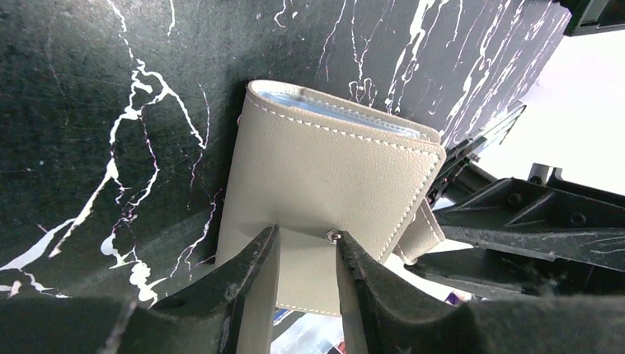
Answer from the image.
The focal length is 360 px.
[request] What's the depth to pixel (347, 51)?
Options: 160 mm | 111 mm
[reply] 160 mm
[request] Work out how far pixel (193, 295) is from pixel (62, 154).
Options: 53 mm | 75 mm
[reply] 53 mm
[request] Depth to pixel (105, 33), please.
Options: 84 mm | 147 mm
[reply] 84 mm
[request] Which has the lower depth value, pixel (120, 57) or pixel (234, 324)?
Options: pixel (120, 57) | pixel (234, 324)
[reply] pixel (234, 324)
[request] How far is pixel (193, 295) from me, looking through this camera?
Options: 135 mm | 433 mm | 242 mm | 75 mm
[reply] 75 mm
